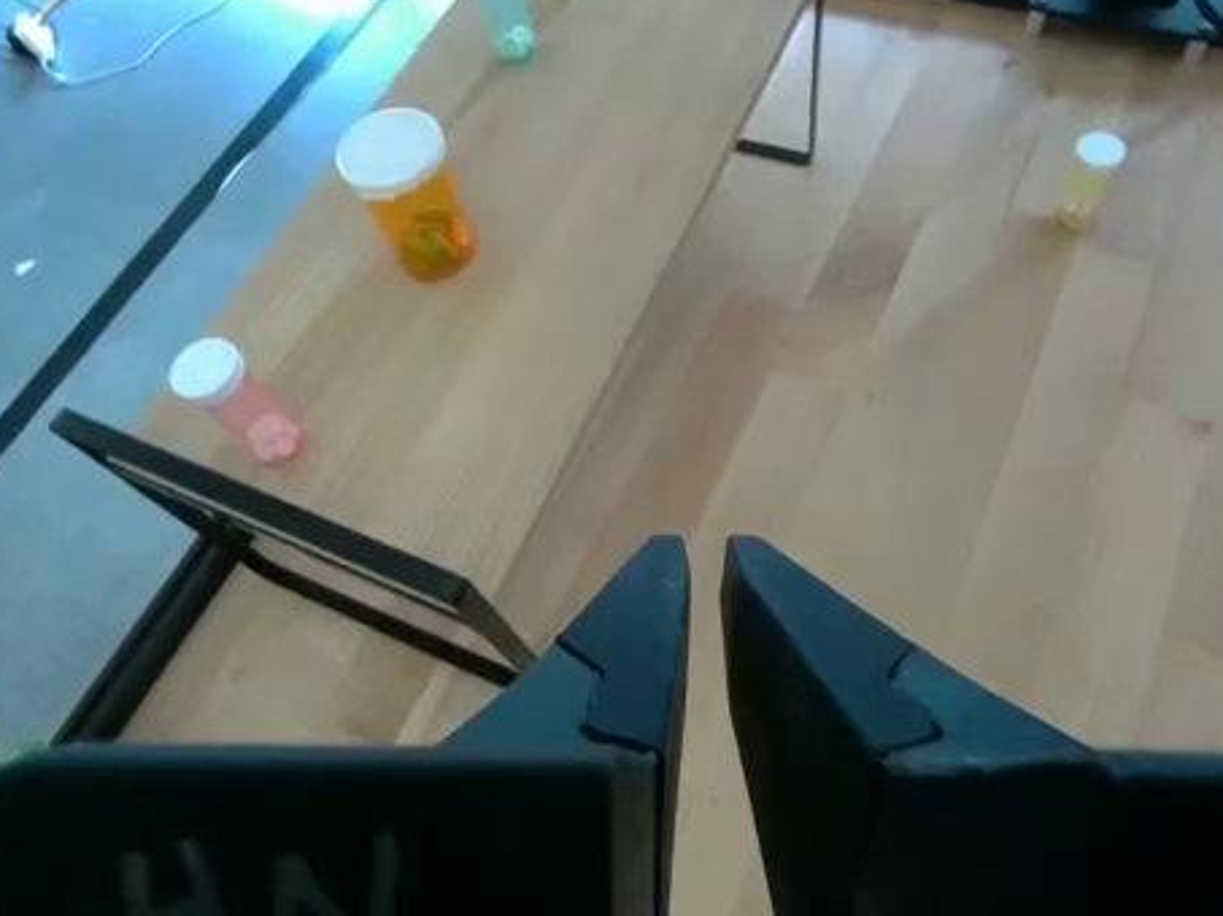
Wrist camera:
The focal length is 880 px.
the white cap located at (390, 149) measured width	44 mm
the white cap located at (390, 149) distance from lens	362 mm
